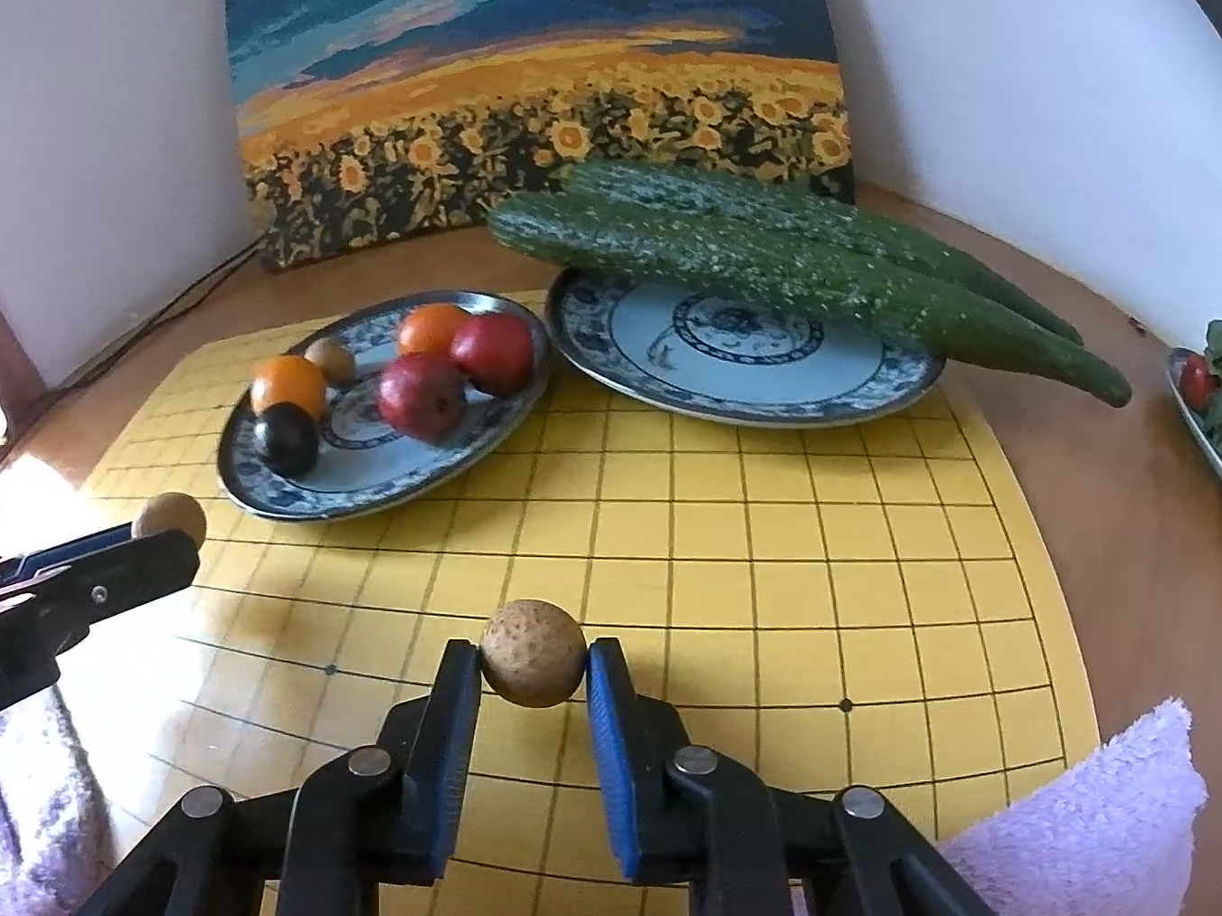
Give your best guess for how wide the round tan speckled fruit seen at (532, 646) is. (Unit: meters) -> 0.02 meters
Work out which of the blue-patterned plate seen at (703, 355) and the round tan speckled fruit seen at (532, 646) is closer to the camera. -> The round tan speckled fruit
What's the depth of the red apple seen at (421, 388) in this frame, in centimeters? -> 19 centimeters
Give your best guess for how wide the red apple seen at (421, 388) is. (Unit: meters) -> 0.03 meters
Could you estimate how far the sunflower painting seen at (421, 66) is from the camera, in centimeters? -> 32 centimeters
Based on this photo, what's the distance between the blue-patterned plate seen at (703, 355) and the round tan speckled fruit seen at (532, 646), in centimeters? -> 15 centimeters
